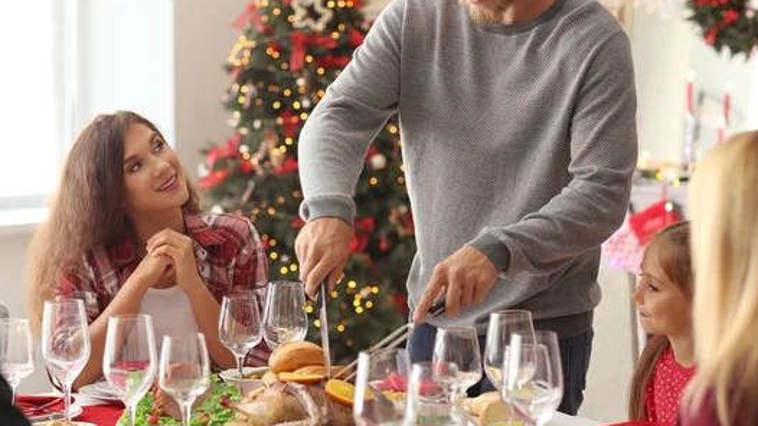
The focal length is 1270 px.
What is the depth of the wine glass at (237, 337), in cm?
243.0
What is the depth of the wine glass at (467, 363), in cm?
193.8
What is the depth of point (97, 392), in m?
2.53
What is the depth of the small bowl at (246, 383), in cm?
253.0
